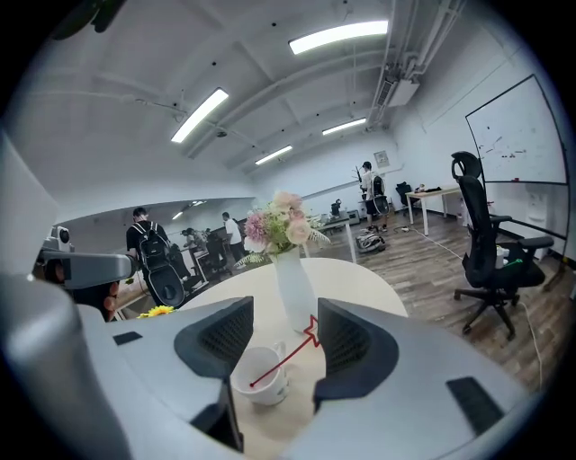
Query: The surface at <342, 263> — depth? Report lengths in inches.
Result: 25.8 inches
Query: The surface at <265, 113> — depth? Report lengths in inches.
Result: 98.3 inches
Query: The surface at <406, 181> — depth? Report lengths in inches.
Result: 135.8 inches
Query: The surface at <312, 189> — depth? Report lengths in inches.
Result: 179.5 inches
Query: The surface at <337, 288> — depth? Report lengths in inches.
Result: 19.6 inches
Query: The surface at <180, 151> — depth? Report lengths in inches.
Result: 100.3 inches
